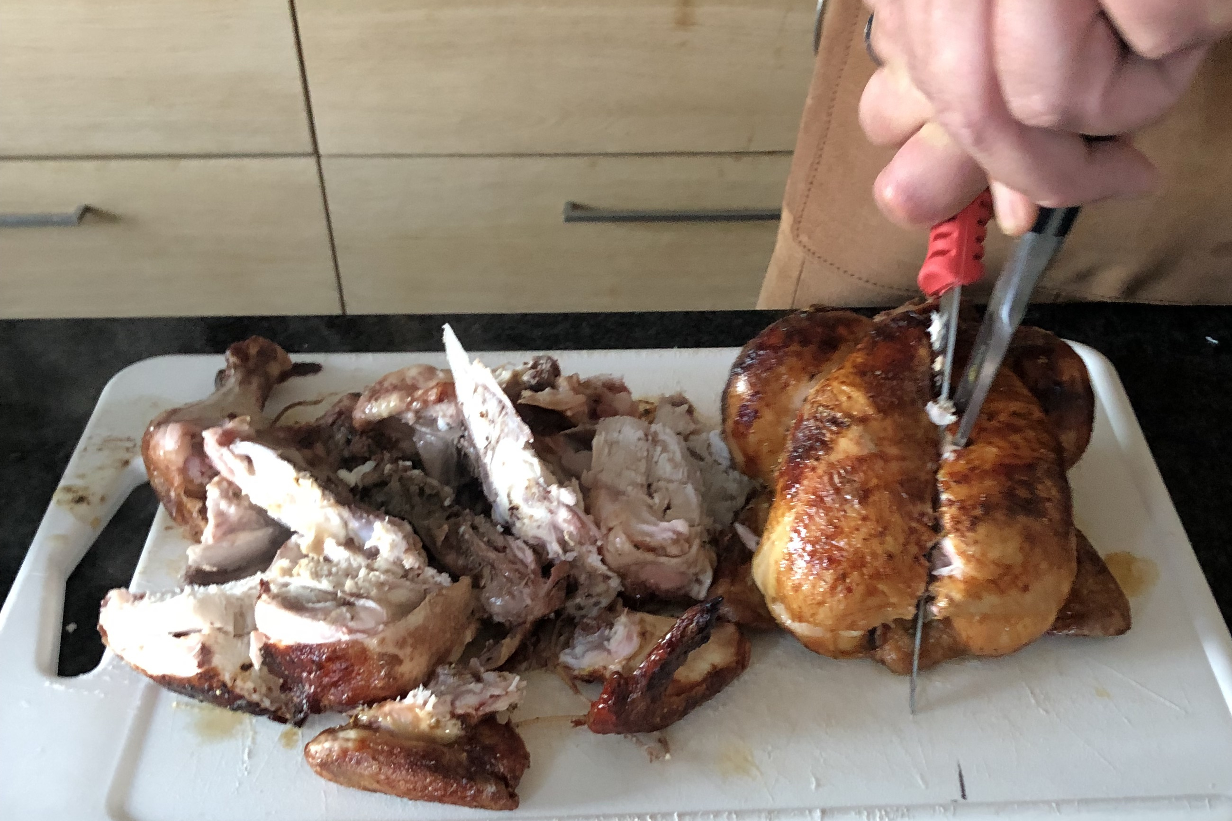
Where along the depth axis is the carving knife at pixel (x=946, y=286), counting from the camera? 789 millimeters
